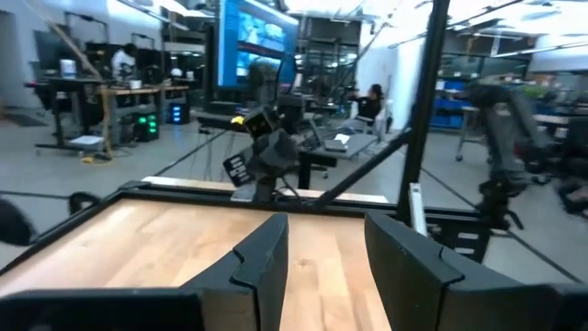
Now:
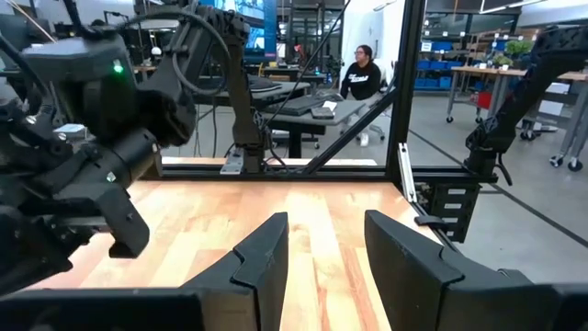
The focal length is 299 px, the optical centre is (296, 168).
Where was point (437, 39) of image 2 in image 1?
[449, 79]
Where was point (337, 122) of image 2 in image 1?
[349, 156]
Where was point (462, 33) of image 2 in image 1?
[474, 74]
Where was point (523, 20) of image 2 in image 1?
[534, 66]
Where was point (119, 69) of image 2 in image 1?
moved
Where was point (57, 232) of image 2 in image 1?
moved
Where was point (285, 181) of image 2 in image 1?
[295, 213]
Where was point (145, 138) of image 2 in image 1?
moved
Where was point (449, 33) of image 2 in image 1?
[461, 74]
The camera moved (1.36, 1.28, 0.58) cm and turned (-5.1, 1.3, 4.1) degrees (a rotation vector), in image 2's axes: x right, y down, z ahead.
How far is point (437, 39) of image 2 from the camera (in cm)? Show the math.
In image 1: (449, 79)
Lens distortion: small
With the camera's turn undone = (449, 79) rotated by (5.1, -1.3, -4.1) degrees = (438, 39)
Shift in x = 438 - 437 = 1 px, too small to triangulate
Depth by eye ≈ 527.9 cm
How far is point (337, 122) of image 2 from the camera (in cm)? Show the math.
In image 1: (349, 156)
Lens distortion: small
With the camera's turn undone = (349, 156) rotated by (5.1, -1.3, -4.1) degrees = (340, 126)
Shift in y = 126 - 122 = 4 px, too small to triangulate
Depth by eye ≈ 115.2 cm
